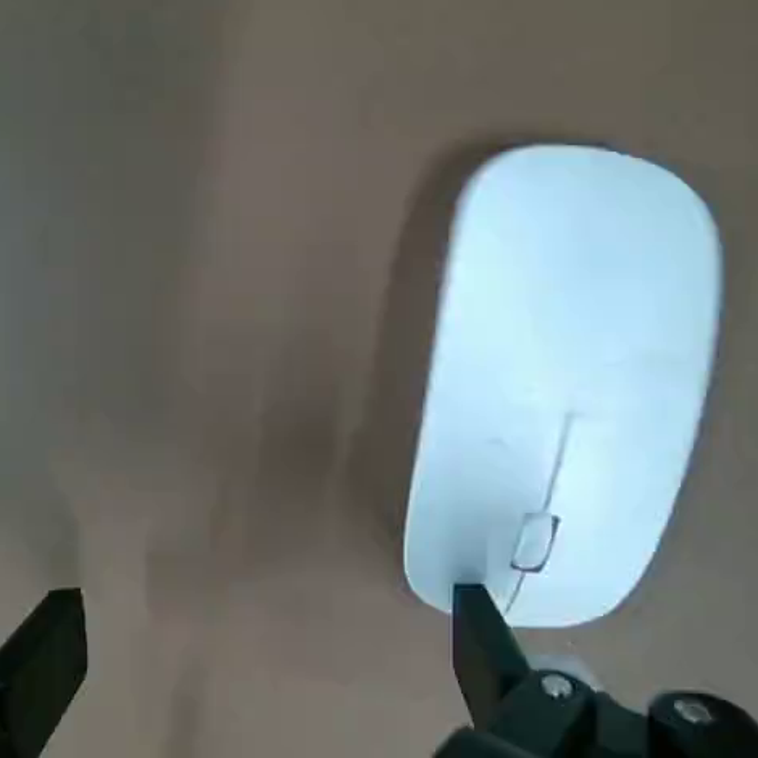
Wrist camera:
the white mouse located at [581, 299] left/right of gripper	Right
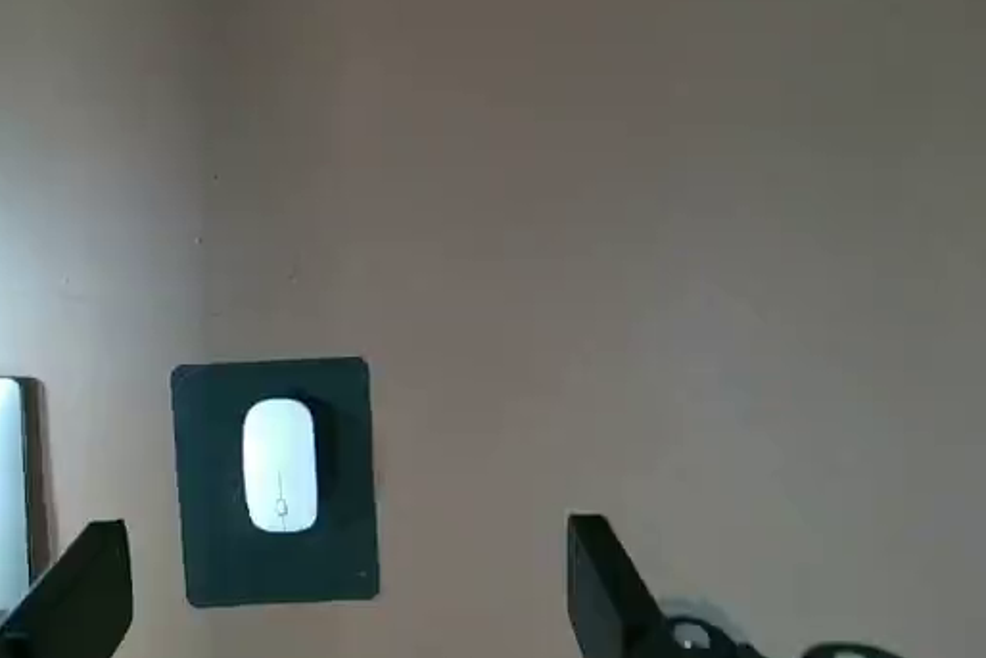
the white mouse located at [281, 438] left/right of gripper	Left
